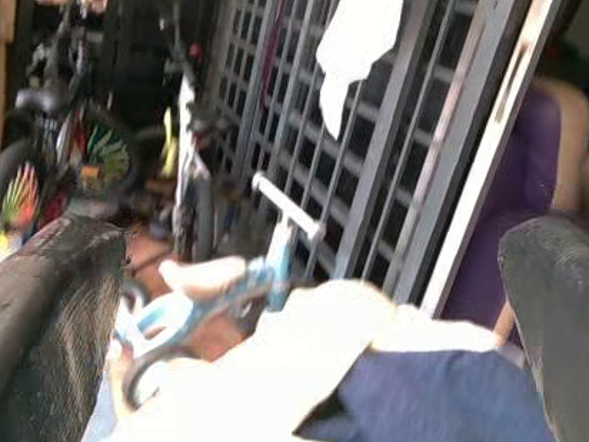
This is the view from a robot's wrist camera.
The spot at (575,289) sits 8 centimetres from the camera.
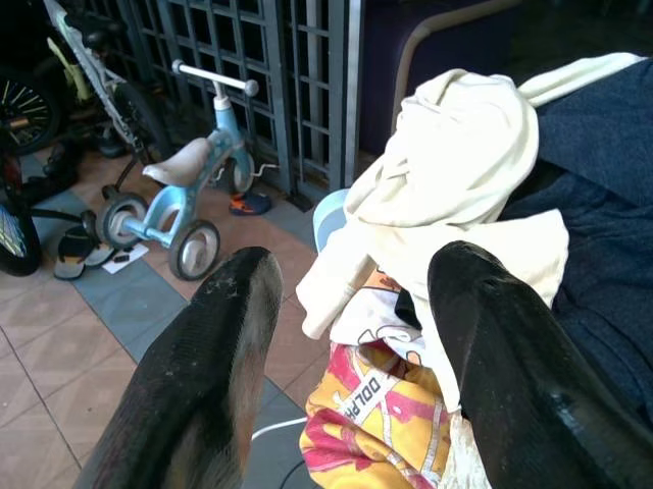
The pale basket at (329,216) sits 42 centimetres from the camera.
